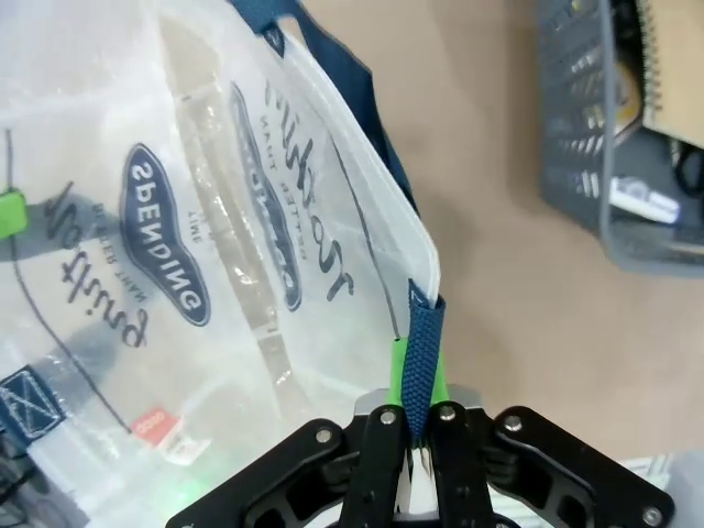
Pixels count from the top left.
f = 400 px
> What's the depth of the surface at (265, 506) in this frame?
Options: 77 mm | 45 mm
77 mm
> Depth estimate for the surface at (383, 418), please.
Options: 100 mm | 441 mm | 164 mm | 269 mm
100 mm
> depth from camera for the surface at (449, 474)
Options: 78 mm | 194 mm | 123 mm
78 mm
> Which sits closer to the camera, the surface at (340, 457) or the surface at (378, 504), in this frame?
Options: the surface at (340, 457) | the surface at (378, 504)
the surface at (378, 504)
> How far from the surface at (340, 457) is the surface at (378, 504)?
23 mm
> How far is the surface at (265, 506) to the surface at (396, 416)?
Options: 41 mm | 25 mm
41 mm
